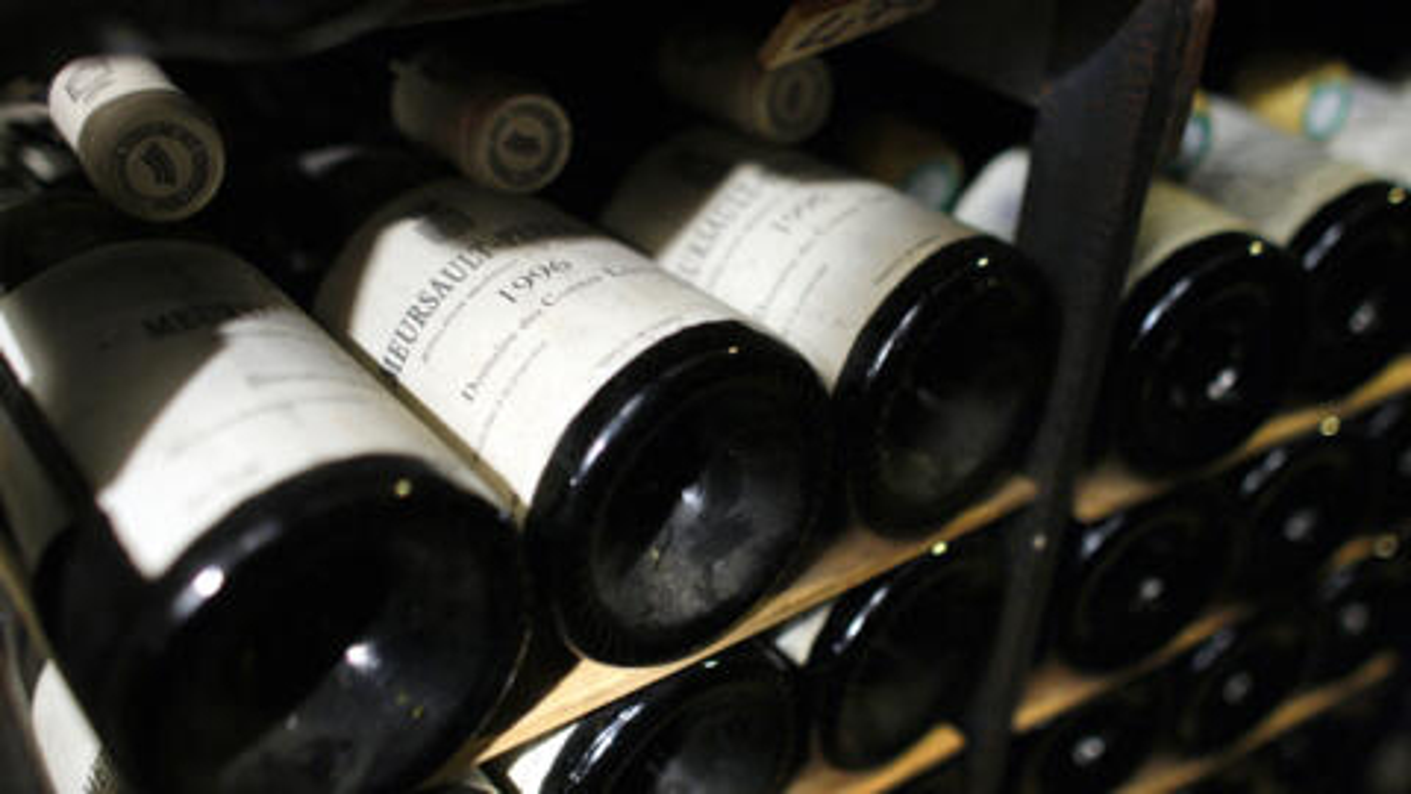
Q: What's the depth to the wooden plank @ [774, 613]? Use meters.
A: That's 0.485 meters.
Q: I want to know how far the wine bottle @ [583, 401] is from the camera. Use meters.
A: Maybe 0.410 meters.
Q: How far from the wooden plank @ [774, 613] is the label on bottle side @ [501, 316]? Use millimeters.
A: 131 millimeters
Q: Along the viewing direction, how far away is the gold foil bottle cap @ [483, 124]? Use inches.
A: Roughly 17.1 inches.
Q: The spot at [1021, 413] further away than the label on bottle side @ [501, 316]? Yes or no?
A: Yes
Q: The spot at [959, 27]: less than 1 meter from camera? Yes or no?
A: Yes
